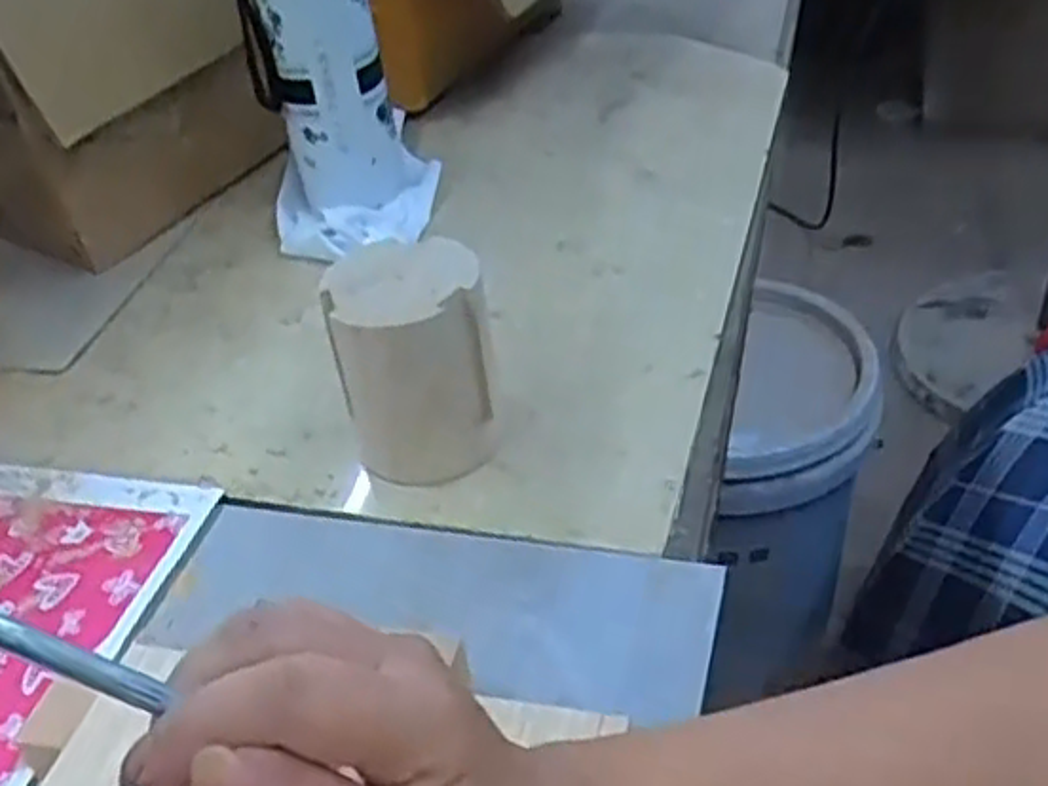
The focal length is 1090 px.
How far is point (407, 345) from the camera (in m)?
0.511
